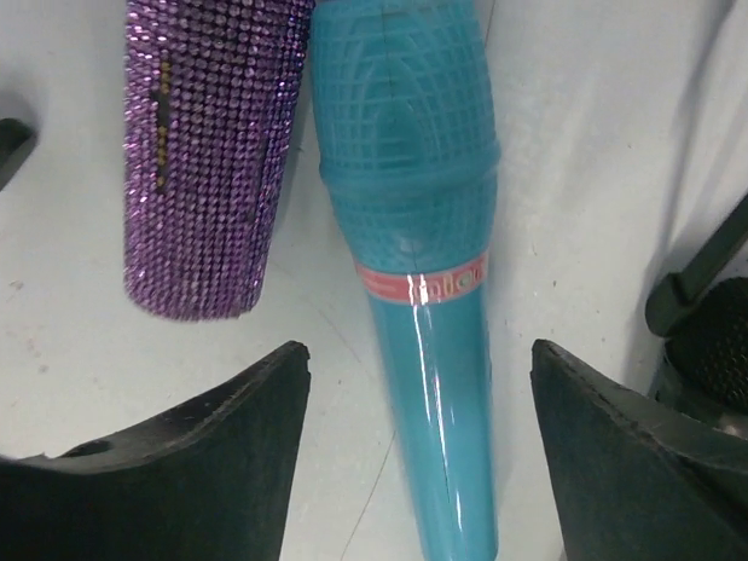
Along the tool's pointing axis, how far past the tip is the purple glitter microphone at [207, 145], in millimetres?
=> 16
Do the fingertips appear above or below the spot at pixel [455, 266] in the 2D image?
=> below
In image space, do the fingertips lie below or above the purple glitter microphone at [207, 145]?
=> below
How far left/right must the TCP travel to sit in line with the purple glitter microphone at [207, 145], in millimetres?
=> left: 47
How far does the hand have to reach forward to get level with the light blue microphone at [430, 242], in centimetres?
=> 0.8
